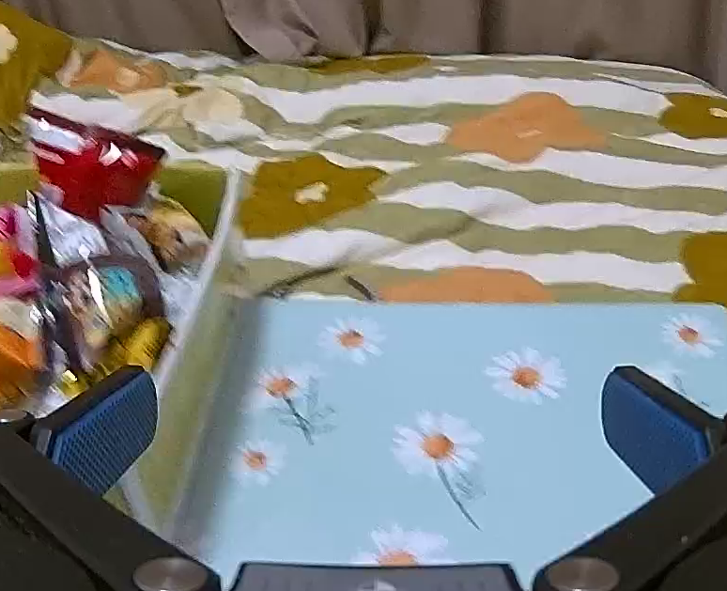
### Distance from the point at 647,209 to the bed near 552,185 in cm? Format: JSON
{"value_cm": 15.6}

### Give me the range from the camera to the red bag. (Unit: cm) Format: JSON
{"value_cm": 48.4}

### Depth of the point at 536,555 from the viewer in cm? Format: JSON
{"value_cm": 41.3}

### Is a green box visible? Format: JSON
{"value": true}

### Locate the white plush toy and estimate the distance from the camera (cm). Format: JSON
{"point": null, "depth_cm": null}

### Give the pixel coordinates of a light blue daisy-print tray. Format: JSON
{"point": [458, 411]}

